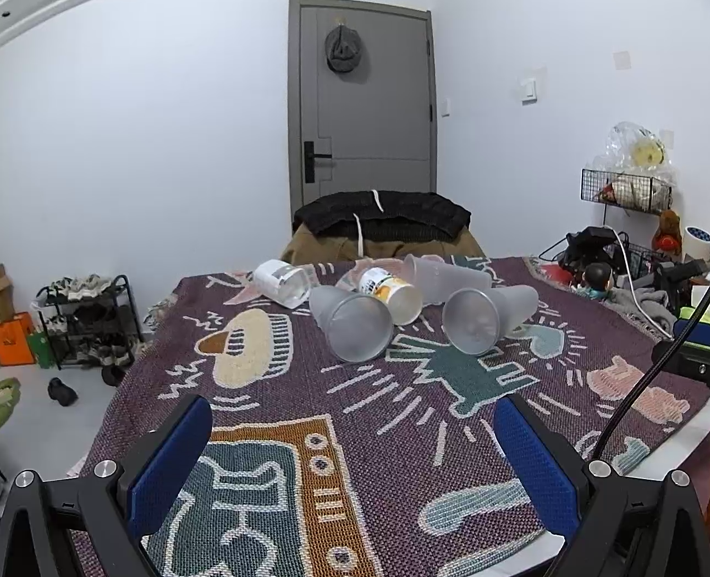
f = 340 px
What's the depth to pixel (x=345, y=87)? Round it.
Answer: 168 centimeters, roughly.
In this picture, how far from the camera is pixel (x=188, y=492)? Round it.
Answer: I'd say 21 centimeters.
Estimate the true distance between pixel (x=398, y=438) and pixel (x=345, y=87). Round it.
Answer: Around 189 centimeters, point to point.
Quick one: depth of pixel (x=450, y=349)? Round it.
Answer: It's roughly 44 centimeters from the lens.
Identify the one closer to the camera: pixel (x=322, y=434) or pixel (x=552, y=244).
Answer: The closer one is pixel (x=322, y=434).
